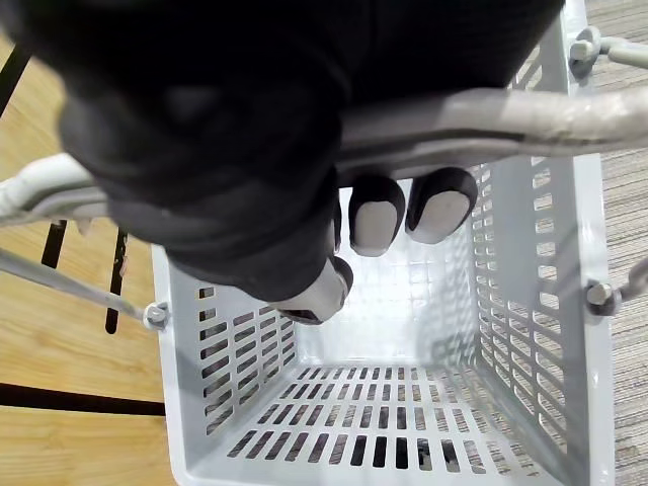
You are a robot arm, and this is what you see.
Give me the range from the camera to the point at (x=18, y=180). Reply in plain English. 2.9 inches, roughly.
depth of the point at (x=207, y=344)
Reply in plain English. Depth: 10.7 inches.
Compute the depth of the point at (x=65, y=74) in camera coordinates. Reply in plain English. Estimated at 1.5 inches.
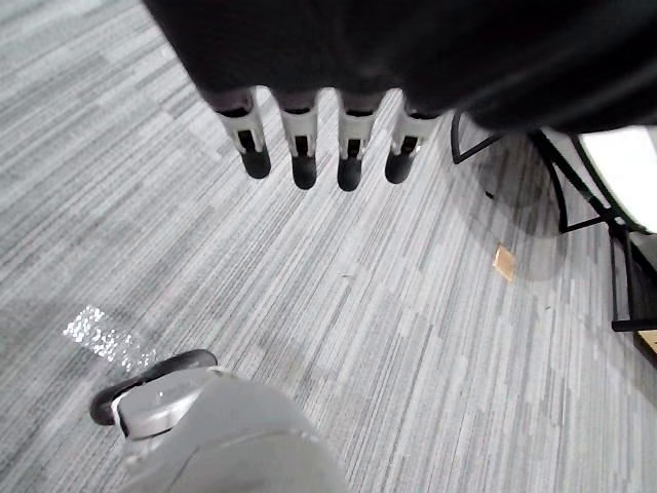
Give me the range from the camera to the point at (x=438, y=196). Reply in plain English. 38.9 inches, roughly.
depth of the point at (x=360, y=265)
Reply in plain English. Depth: 29.1 inches.
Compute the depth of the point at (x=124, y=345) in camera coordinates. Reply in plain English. Estimated at 19.2 inches.
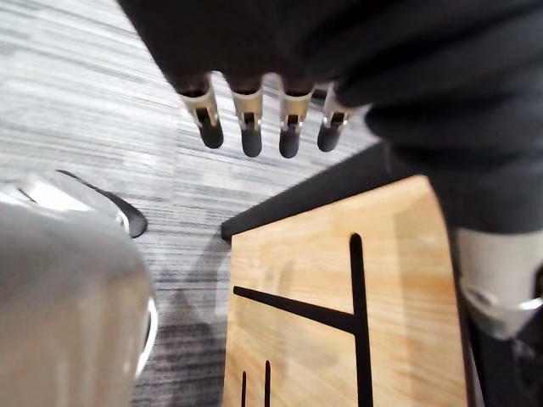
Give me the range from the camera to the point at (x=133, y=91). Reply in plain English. 23.8 inches, roughly.
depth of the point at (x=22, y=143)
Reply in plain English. Depth: 19.3 inches.
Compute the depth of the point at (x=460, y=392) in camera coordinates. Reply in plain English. Estimated at 5.6 inches.
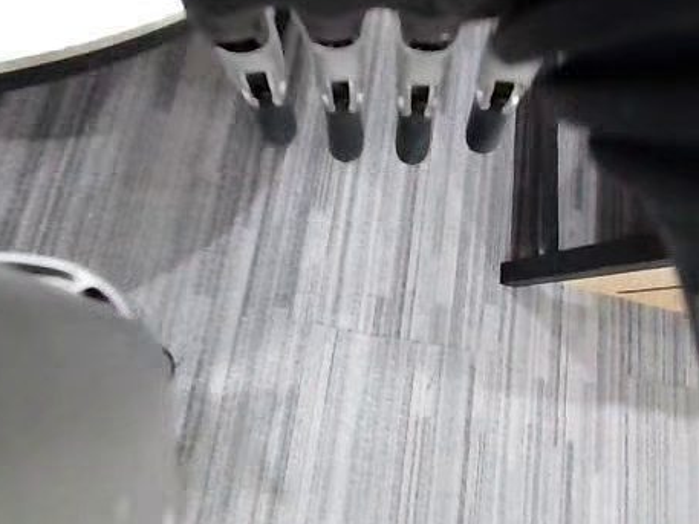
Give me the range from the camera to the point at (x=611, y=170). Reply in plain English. 2.5 inches, roughly.
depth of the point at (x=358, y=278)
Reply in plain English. Depth: 23.0 inches.
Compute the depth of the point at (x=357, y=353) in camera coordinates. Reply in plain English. Estimated at 22.2 inches.
